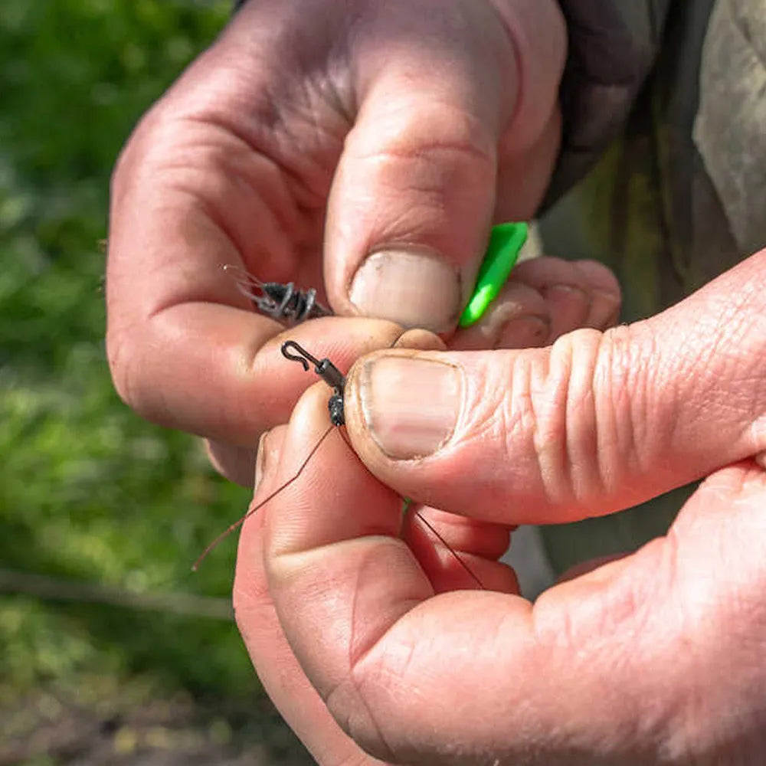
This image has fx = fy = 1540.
**Question:** how far is it the small metal clip at (323, 374) to the green plastic tool at (495, 269)
**Answer:** ~41 mm

